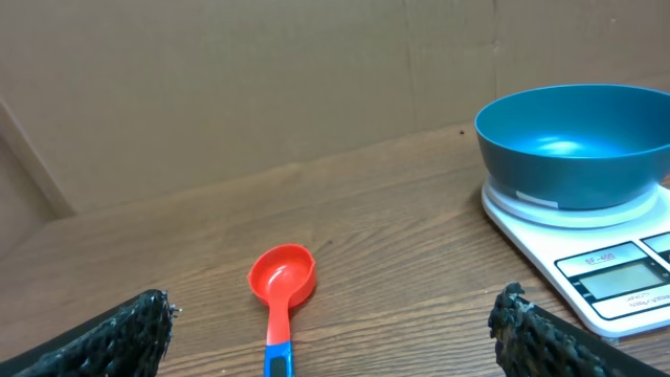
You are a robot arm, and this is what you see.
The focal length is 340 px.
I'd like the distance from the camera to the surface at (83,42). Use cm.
about 50.3 cm
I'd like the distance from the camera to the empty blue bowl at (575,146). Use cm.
about 37.1 cm
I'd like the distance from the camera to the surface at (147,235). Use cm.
about 51.3 cm
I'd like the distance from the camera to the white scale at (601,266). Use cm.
about 26.3 cm
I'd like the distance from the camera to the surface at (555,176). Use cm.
about 27.2 cm
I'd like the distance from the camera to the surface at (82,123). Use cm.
about 55.8 cm
